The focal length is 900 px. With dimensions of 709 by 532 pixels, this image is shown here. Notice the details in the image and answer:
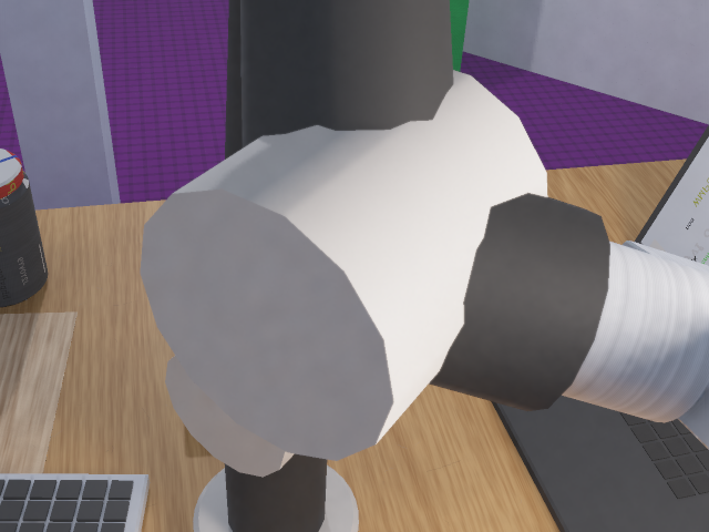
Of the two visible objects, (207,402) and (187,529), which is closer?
(207,402)

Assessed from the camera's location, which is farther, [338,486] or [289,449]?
[338,486]

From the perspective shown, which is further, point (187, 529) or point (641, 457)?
point (641, 457)

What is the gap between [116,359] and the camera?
0.803 m

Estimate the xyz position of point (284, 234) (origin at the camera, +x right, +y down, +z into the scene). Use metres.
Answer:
(-0.017, -0.008, 0.225)

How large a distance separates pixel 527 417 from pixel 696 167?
0.322 metres

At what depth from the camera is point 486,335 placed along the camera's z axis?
26.1 cm

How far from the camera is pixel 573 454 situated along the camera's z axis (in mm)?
726

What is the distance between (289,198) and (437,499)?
0.519m

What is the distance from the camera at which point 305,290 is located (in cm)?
23.1

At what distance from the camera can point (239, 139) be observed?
1.365ft

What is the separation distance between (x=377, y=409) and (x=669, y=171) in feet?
3.114

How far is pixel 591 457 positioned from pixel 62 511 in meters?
0.408

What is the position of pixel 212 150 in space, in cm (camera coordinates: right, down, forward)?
(-44.6, -36.3, 283.4)

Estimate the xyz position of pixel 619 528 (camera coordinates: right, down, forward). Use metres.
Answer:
(0.197, 0.195, 0.673)

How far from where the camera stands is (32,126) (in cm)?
202.9

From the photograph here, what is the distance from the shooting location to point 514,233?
26.3 centimetres

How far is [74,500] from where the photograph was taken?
66.6 cm

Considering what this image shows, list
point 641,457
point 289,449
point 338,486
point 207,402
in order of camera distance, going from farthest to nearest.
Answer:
point 641,457, point 338,486, point 207,402, point 289,449

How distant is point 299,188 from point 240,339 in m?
0.053

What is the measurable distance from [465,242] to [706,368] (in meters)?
0.089

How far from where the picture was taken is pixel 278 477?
56.4 centimetres

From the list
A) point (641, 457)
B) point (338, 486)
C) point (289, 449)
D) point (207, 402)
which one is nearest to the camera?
point (289, 449)
